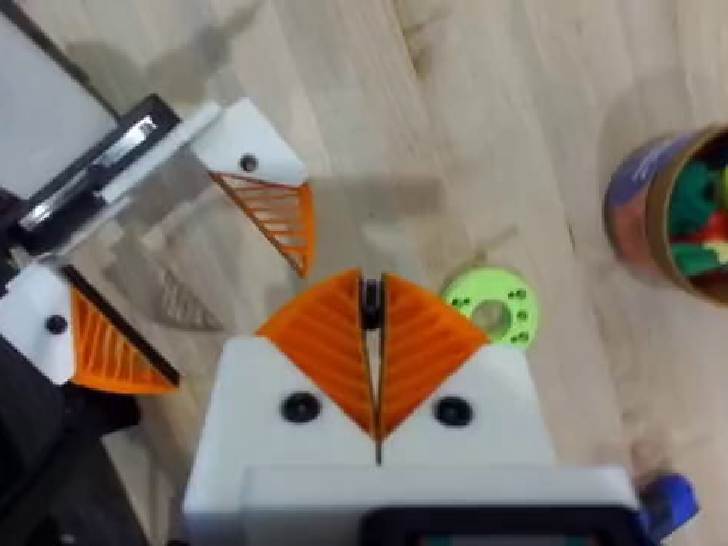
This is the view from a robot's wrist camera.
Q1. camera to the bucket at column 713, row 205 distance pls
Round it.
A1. Around 43 centimeters.

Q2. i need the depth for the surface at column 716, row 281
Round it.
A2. The depth is 46 centimeters.

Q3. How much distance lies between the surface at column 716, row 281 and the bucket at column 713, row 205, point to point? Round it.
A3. Estimated: 7 centimeters.

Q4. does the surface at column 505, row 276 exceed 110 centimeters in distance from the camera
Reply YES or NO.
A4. NO

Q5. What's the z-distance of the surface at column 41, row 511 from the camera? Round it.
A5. It's about 33 centimeters away.

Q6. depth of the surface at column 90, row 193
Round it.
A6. The camera is 27 centimeters from the surface at column 90, row 193.

